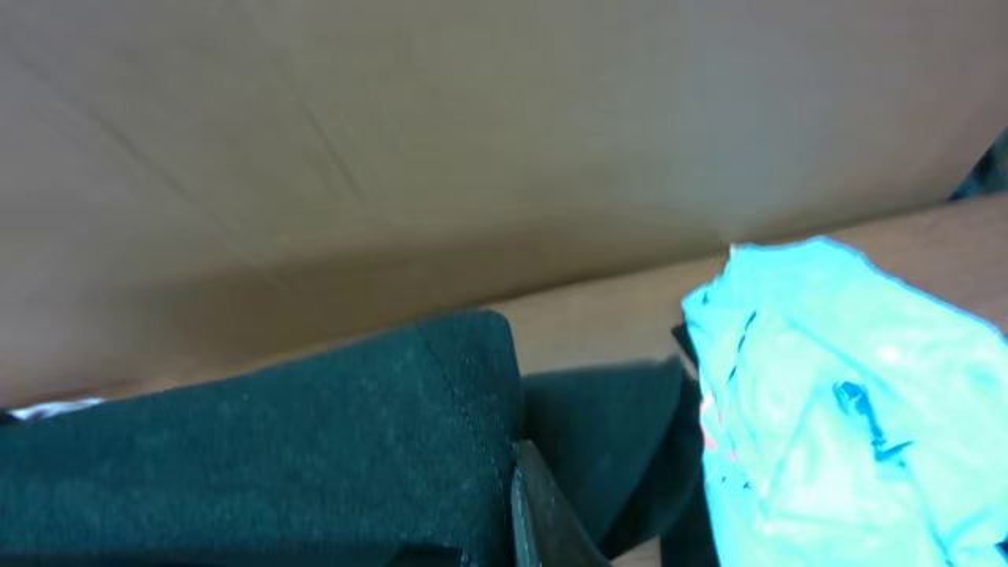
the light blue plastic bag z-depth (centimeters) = 44.7
